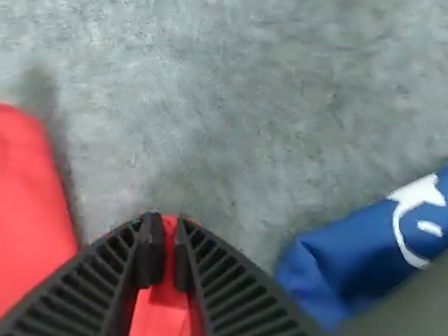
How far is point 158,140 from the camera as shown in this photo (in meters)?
0.195

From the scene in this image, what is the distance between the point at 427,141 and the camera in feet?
0.658

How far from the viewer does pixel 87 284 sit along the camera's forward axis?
10.0 centimetres

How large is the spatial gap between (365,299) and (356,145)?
0.195 ft

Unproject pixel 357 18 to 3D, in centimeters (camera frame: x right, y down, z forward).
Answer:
(5.4, -6.1, 19.7)

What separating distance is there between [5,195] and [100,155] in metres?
0.040

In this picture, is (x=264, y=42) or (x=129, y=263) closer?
(x=129, y=263)

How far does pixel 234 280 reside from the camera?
109 mm

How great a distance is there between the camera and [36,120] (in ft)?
0.624

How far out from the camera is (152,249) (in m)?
0.120

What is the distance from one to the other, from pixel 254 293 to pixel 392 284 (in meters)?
0.102

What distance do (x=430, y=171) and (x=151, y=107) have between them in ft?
0.383

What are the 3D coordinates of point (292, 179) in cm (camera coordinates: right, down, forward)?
(2.8, 0.5, 19.8)

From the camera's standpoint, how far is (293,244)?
196mm

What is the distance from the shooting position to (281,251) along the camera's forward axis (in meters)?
0.199

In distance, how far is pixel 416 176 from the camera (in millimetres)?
201

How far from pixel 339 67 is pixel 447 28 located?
0.151ft

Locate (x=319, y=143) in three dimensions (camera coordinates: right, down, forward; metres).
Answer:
(0.039, -0.010, 0.198)

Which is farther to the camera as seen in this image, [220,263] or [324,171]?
[324,171]

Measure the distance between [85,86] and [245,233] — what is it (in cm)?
9.0
